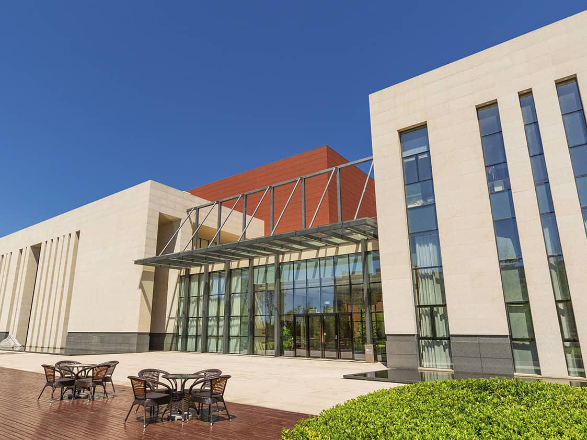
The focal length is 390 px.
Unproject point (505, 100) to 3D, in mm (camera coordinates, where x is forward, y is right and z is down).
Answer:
(17706, 8989, -5104)

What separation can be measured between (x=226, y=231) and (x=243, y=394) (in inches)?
1022

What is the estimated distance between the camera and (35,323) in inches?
1435

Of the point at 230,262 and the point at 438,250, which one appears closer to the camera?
the point at 438,250

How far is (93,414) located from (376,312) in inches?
689

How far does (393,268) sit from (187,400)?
12592mm

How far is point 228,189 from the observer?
45995 mm

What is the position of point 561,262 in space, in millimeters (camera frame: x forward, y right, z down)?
(15152, 9829, 1597)

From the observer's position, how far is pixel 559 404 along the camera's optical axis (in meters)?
5.06

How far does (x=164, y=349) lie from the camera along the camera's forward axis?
3025 centimetres

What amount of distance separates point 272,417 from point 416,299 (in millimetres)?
11433

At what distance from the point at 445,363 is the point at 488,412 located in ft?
44.4

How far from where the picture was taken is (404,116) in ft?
66.4

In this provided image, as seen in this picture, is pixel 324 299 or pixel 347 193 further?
pixel 347 193

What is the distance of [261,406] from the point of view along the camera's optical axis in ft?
31.0

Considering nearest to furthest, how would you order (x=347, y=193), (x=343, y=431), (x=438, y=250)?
(x=343, y=431) < (x=438, y=250) < (x=347, y=193)

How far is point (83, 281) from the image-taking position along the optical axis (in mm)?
32837

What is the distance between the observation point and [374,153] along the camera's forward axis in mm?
20809

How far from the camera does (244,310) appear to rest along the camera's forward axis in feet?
93.0

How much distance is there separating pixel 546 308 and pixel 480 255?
2912 mm

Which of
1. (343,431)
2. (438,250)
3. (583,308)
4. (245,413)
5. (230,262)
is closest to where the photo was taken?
(343,431)

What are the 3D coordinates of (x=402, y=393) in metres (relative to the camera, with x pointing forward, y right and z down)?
(5.77, 1.60, 2.59)

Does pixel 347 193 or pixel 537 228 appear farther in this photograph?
pixel 347 193
